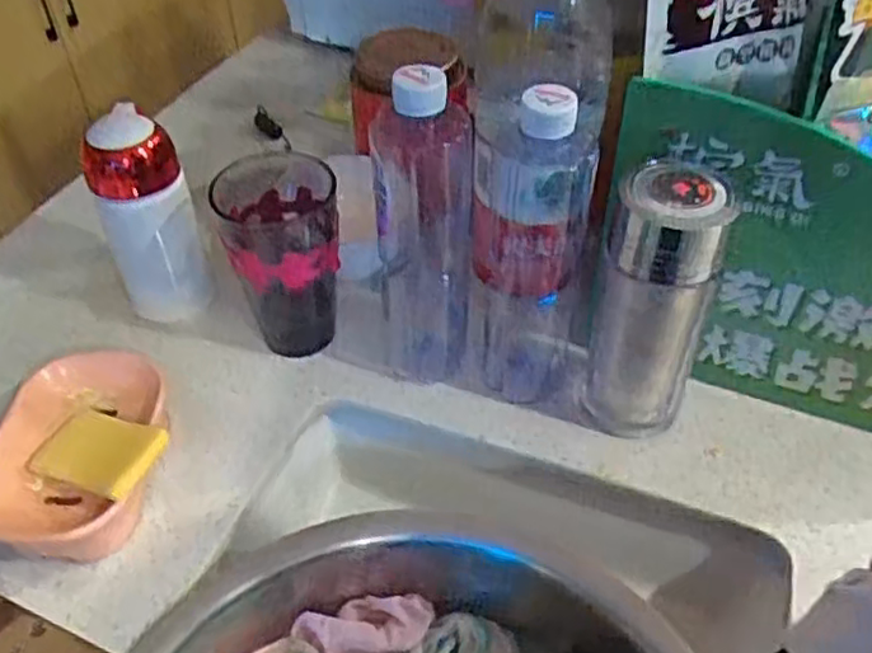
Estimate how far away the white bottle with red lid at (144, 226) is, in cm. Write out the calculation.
Edge pixels: (112, 107), (188, 318)
Physical size ≈ 17.0 cm
Apparent size = √((188 − 112)² + (318 − 107)²) = 224 px
Focal length ≈ 800 px
Depth = focal length × physical size / apparent size = 800 × 17.0 / 224 = 60.7 cm
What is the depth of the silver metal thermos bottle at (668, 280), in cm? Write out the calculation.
Edge pixels: (688, 162), (610, 432)
Physical size ≈ 18.2 cm
Apparent size = √((688 − 610)² + (432 − 162)²) = 281 px
Depth = focal length × physical size / apparent size = 800 × 18.2 / 281 = 51.8 cm
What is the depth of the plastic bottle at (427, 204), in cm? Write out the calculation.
Edge pixels: (421, 64), (421, 381)
Physical size ≈ 21.6 cm
Apparent size = 381 − 64 = 317 px
Depth = focal length × physical size / apparent size = 800 × 21.6 / 317 = 54.5 cm
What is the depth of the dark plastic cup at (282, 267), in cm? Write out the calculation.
Edge pixels: (269, 150), (284, 356)
Physical size ≈ 15.4 cm
Apparent size = √((284 − 269)² + (356 − 150)²) = 207 px
Depth = focal length × physical size / apparent size = 800 × 15.4 / 207 = 59.5 cm
